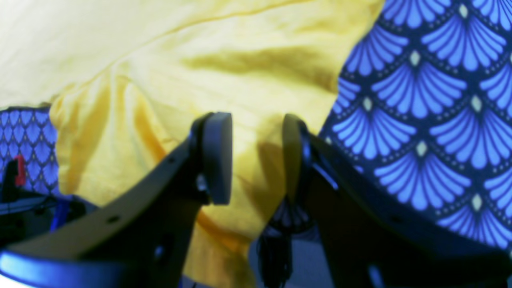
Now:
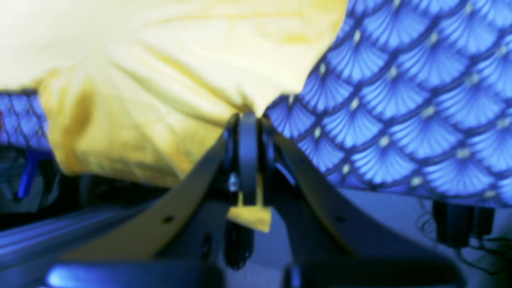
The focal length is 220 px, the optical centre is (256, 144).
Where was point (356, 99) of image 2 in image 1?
[424, 141]
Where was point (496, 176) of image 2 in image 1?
out of view
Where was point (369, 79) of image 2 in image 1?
[443, 111]
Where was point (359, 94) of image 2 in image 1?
[428, 134]
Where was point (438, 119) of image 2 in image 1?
out of view
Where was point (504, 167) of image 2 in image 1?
out of view
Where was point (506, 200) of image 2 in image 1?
out of view
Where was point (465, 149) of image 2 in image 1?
out of view
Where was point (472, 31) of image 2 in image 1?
out of view
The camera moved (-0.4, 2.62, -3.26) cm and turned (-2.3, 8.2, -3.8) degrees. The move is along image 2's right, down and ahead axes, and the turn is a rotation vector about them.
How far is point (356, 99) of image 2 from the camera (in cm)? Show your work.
In image 1: (424, 141)
Lens distortion: small
With the camera's turn undone = (424, 141) rotated by (2.3, -8.2, 3.8) degrees = (379, 142)
Disparity in y = 142 - 99 = 43 px
Pixels from centre = 142 - 144 = -2 px
Depth = (focal length × move down - pixels from centre × move ahead) / disparity = (220 × 2.62 - (-2) × (-3.26)) / 43 = (576.4 - 6.52) / 43 = 569.88 / 43 = 13.3 cm
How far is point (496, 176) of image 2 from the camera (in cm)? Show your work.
In image 1: out of view, so can't triangulate
Depth by eye ≈ 11.4 cm
